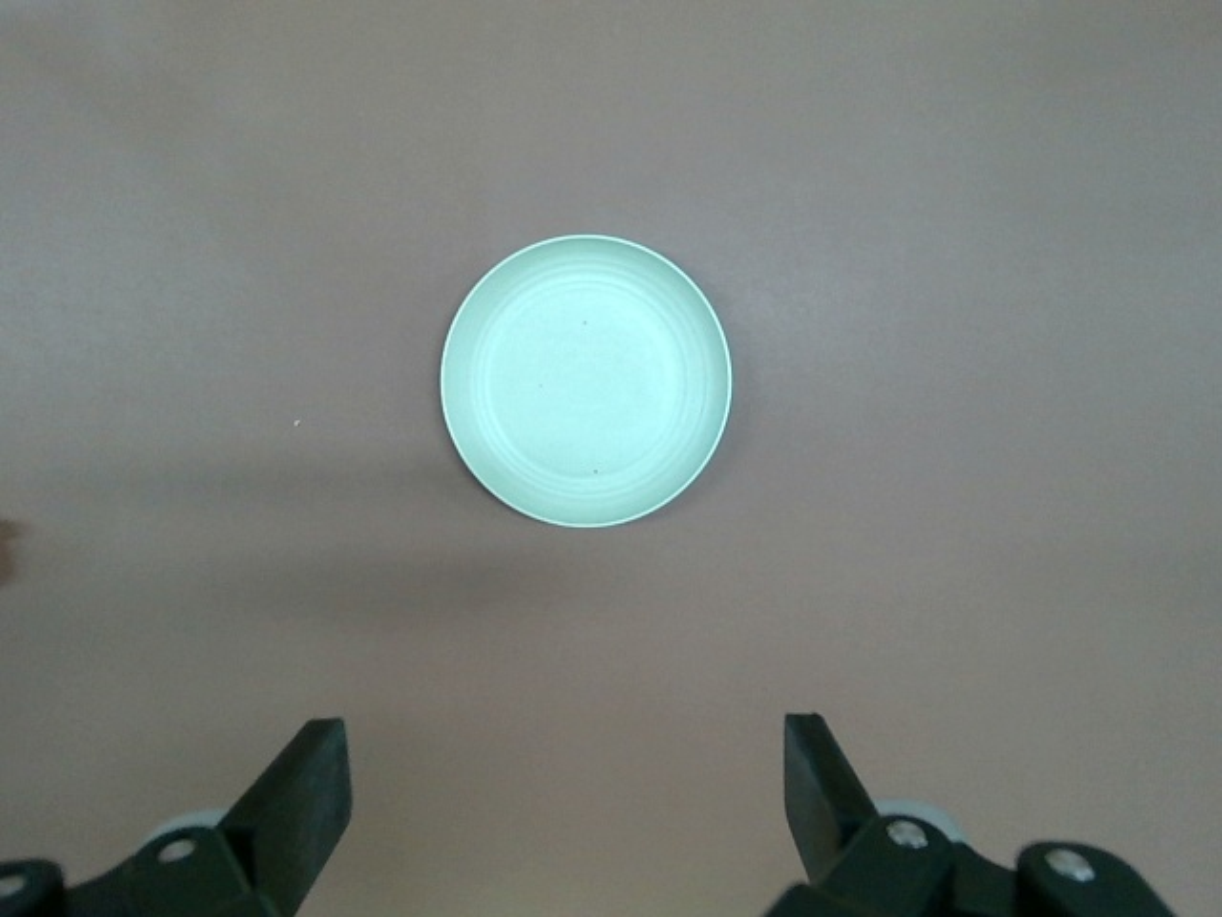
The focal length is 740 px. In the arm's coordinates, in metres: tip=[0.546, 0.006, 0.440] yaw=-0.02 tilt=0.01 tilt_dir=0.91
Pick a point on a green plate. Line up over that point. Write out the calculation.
Green plate: at (587, 354)
Going straight down, the gripper lands at: (593, 478)
Error right in the image ≈ -0.004 m
Error up in the image ≈ 0.099 m
Image right, in the arm's axes = (cos(yaw), sin(yaw)) = (cos(-0.02), sin(-0.02)) = (1.000, -0.020)
Image up, in the arm's axes = (-sin(yaw), cos(yaw)) = (0.020, 1.000)
Move = error right · image right + error up · image up = -0.004 · (1.000, -0.020) + 0.099 · (0.020, 1.000) = (-0.002, 0.099) m
Goal = tip + move = (0.546, 0.006) + (-0.002, 0.099) = (0.544, 0.105) m
Distance to move = √((-0.002)² + 0.099²) = 0.099 m
Already lined up (within 0.02 m)? 0.099 ≥ 0.02, so no
